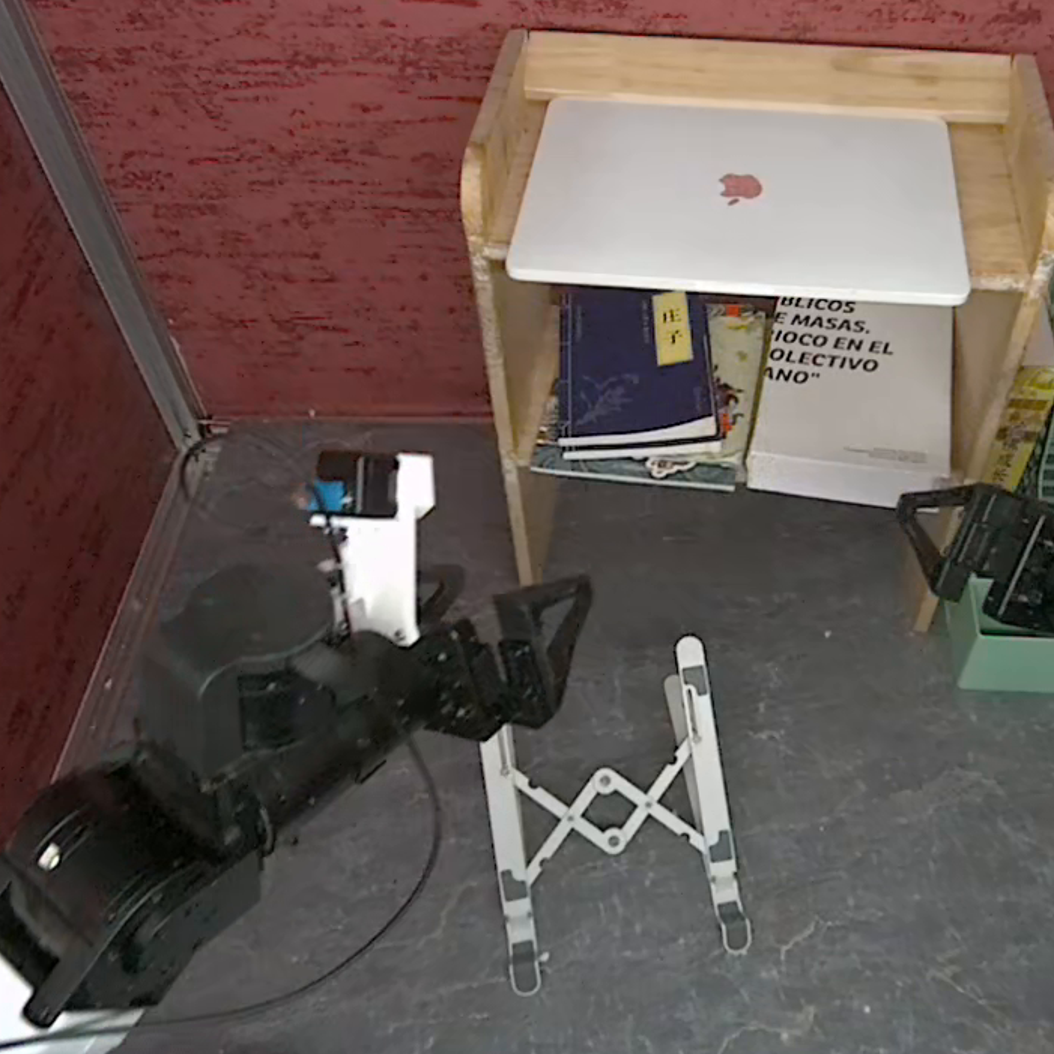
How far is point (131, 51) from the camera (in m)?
0.933
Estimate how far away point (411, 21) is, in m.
0.910
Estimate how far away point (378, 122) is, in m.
0.982
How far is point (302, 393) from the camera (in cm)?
123.0
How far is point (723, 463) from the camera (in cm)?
89.8
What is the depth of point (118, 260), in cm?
107.0
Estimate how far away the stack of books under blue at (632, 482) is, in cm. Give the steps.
Opposite edges: (530, 468), (734, 495)
Physical span: about 17.2 cm
Span in pixels = sqrt((734 - 530)^2 + (495 - 468)^2) = 206 px
Focal length: about 1090 px
Depth = focal length * physical span / span in pixels = 1090 * 17.2 / 206 = 91.0 cm
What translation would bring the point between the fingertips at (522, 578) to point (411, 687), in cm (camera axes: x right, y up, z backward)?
-4.0, -4.7, 9.9
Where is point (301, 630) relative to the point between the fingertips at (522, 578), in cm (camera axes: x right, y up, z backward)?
-6.0, -1.1, 19.5
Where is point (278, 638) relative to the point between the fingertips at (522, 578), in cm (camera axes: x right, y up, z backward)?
-6.7, -1.3, 19.9
